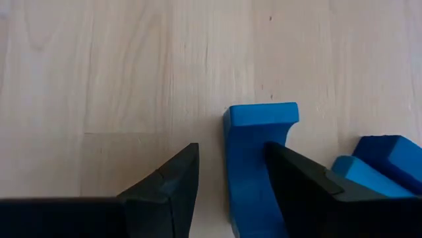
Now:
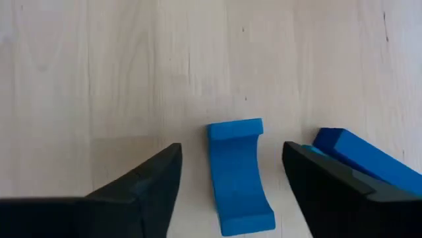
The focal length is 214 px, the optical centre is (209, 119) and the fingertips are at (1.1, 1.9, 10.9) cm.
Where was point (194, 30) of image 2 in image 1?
[214, 14]
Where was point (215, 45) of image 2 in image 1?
[237, 33]
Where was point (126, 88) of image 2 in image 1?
[132, 76]
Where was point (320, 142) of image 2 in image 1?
[362, 153]
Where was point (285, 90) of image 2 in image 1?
[318, 89]
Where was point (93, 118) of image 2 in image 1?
[90, 111]
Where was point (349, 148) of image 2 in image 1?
[406, 159]
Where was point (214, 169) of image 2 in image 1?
[231, 167]
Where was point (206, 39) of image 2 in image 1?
[227, 25]
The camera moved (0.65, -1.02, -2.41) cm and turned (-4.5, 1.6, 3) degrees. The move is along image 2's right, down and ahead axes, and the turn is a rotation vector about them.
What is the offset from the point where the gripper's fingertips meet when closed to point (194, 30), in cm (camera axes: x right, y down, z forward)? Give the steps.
Same point in image 1: (214, 14)
Lens distortion: small
Without the rotation = (214, 14) rotated by (4.5, -1.6, -3) degrees = (202, -8)
Parallax in y = -8 - 30 = -38 px
Pixels from centre = -8 - 119 = -127 px
Depth = (focal length × move down - pixels from centre × move ahead) / parallax = (214 × (-1.02) - (-127) × (-2.41)) / (-38) = (-218.28 - 306.07) / (-38) = -524.35 / (-38) = 13.8 cm
Right of the camera = (x - centre x) × depth / focal length = (194 - 209) × 13.8 / 214 = -1.0 cm
Down from the camera = (y - centre y) × depth / focal length = (30 - 119) × 13.8 / 214 = -5.7 cm
From the fingertips = (right, down, depth) - fingertips = (-1.0, -5.7, 13.8) - (1.1, 1.9, 10.9) = (-2.1, -7.6, 2.9) cm
Between the fingers? no
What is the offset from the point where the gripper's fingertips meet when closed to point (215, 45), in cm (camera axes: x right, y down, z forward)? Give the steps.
Same point in image 1: (237, 33)
Lens distortion: small
Without the rotation = (237, 33) rotated by (4.5, -1.6, -3) degrees = (227, 12)
Parallax in y = 12 - 45 = -33 px
Pixels from centre = 12 - 119 = -107 px
Depth = (focal length × move down - pixels from centre × move ahead) / parallax = (214 × (-1.02) - (-107) × (-2.41)) / (-33) = (-218.28 - 257.87) / (-33) = -476.15 / (-33) = 14.4 cm
Right of the camera = (x - centre x) × depth / focal length = (215 - 209) × 14.4 / 214 = 0.4 cm
Down from the camera = (y - centre y) × depth / focal length = (45 - 119) × 14.4 / 214 = -5.0 cm
From the fingertips = (right, down, depth) - fingertips = (0.4, -5.0, 14.4) - (1.1, 1.9, 10.9) = (-0.7, -6.9, 3.5) cm
Between the fingers? no
